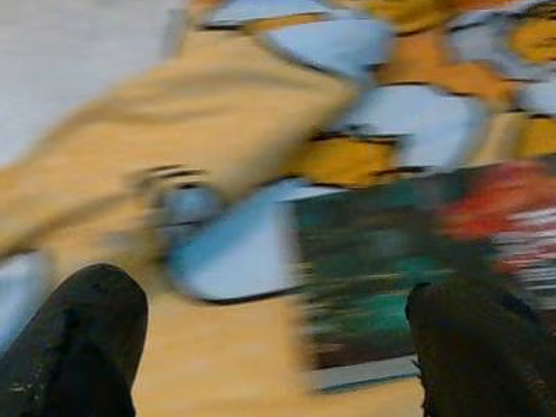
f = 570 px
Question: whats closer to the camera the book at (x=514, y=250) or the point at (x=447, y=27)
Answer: the book at (x=514, y=250)

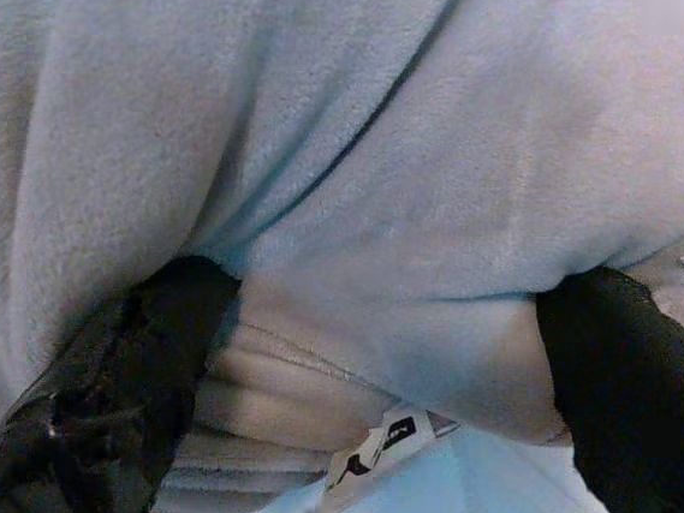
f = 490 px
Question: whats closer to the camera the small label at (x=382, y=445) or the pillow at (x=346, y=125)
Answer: the pillow

